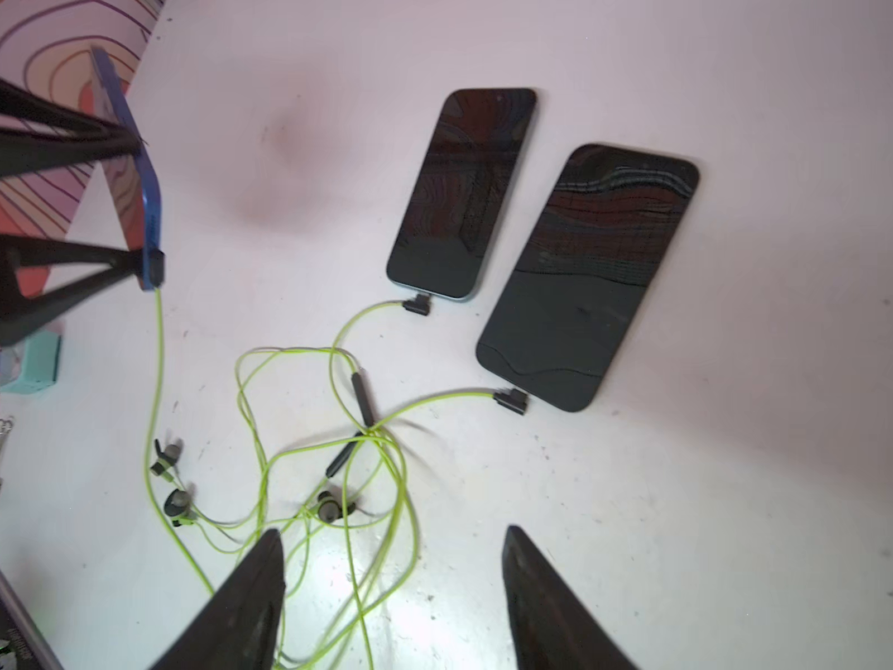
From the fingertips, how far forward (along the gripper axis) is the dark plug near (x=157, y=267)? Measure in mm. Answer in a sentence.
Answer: The forward offset of the dark plug near (x=157, y=267) from the gripper's fingertips along the approach axis is 141 millimetres.
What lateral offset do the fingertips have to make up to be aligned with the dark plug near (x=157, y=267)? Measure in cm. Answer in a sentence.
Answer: Measured sideways from the fingers, the position of the dark plug near (x=157, y=267) is 13.5 centimetres left.
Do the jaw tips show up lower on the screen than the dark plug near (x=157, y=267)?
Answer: Yes.
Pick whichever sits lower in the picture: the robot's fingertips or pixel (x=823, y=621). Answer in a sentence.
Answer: Pixel (x=823, y=621) is lower in the picture.
